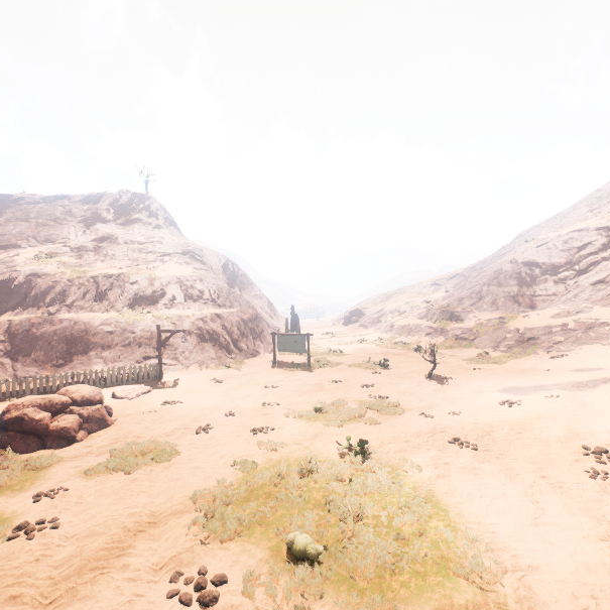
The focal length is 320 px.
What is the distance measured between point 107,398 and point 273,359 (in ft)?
34.2

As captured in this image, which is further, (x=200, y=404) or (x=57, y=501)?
(x=200, y=404)

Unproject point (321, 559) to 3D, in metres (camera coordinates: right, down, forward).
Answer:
(0.24, 3.96, 5.03)

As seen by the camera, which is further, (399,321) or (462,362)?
(399,321)

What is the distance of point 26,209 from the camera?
3916 cm

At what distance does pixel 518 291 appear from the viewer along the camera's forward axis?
30881mm

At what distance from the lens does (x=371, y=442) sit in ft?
30.7

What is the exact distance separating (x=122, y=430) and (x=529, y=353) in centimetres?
2210

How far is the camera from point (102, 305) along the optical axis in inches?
935

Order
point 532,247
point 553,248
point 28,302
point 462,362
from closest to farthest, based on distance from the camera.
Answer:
point 462,362
point 28,302
point 553,248
point 532,247

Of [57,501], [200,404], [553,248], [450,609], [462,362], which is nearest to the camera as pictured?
[450,609]

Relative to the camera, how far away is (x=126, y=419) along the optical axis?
11674 millimetres

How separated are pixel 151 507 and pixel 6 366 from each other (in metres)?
16.5

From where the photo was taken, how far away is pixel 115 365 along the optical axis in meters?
18.3

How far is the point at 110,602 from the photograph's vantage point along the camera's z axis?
4.41 meters

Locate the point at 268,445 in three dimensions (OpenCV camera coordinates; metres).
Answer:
(-1.07, 4.08, 9.35)

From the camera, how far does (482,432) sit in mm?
9775

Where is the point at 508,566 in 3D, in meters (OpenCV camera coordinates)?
(3.08, 3.96, 4.96)

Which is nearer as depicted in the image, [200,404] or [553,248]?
[200,404]

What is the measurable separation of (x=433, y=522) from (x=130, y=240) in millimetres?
39831

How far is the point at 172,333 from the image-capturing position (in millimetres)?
17318

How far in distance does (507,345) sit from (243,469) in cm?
2134

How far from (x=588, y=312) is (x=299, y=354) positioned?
2003cm
